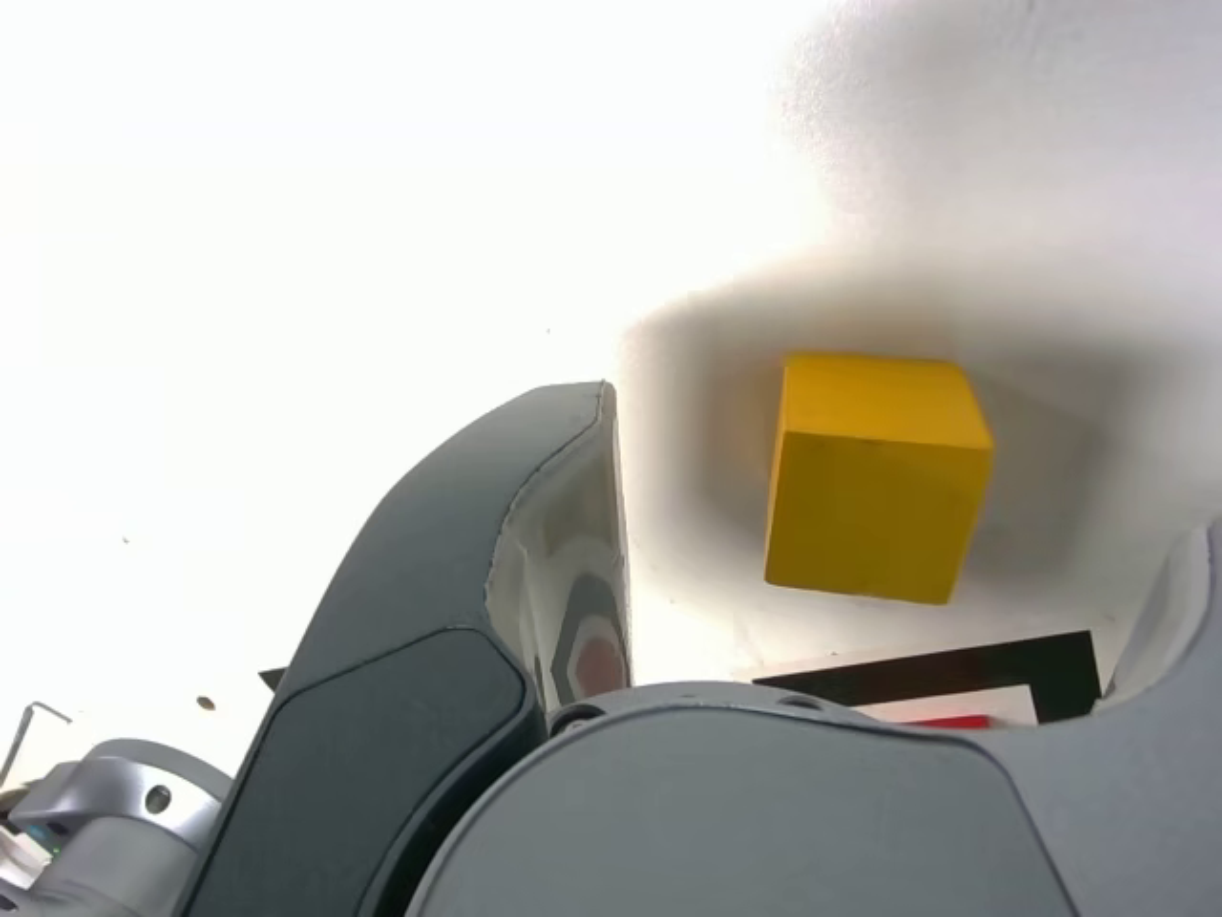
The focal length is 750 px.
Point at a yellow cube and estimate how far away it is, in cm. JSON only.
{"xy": [884, 444], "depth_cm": 14.5}
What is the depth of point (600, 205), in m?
0.17
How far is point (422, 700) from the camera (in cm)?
6.9
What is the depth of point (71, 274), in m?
0.21
